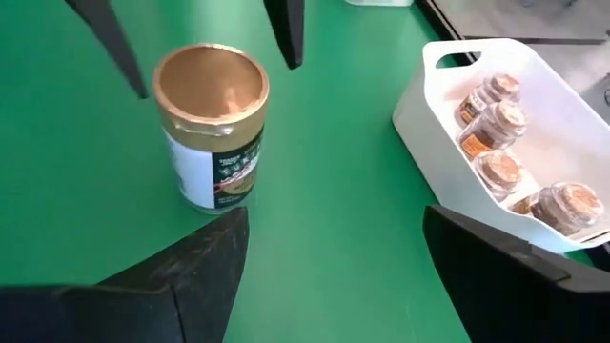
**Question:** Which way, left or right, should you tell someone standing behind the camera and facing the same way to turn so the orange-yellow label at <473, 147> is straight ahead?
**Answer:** right

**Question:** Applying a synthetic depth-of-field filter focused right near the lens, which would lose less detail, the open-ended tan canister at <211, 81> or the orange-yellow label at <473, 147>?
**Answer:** the open-ended tan canister

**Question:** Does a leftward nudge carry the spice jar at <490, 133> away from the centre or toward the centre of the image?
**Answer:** toward the centre

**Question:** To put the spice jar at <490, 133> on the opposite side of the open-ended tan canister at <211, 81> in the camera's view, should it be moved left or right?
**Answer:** left

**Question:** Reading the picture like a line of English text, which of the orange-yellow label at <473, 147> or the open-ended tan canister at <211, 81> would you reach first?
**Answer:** the open-ended tan canister

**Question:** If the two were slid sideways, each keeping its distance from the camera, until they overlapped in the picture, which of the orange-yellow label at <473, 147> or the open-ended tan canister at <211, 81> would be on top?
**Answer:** the open-ended tan canister

